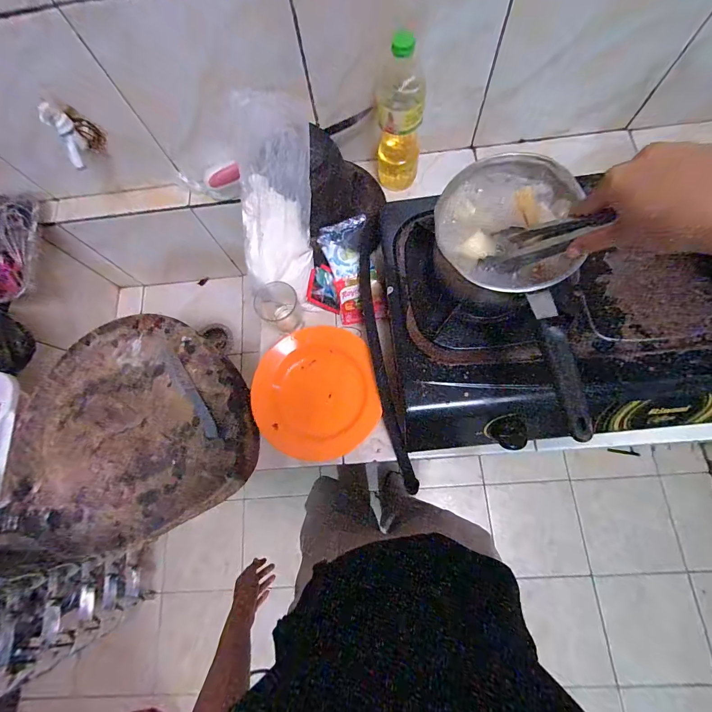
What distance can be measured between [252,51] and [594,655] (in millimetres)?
1697

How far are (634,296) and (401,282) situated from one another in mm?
305

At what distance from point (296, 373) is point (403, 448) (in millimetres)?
214

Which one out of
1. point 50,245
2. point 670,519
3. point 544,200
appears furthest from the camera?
point 670,519

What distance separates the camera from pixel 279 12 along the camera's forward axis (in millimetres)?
457

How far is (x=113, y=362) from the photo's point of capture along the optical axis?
55.2cm

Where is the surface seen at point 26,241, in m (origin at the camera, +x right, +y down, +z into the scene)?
(-0.662, -0.230, 0.680)

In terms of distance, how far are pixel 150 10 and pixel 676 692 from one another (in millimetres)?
2005

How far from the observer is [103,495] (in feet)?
1.625

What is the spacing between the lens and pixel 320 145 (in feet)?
1.753

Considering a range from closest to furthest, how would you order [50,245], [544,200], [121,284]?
[544,200], [50,245], [121,284]

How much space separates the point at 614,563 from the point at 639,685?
1.079 ft

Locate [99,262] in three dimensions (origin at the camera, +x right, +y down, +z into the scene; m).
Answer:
(-0.640, -0.234, 0.845)

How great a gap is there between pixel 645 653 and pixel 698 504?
0.497m

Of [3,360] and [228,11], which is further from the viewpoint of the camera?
[3,360]

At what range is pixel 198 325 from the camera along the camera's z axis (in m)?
0.924

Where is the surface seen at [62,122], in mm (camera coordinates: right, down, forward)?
(-455, -362, 524)

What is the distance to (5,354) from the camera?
577mm

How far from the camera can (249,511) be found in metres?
1.219

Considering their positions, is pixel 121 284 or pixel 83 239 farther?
pixel 121 284

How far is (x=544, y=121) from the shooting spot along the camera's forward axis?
0.641m

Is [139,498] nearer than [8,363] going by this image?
Yes

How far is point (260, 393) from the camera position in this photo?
0.549 metres
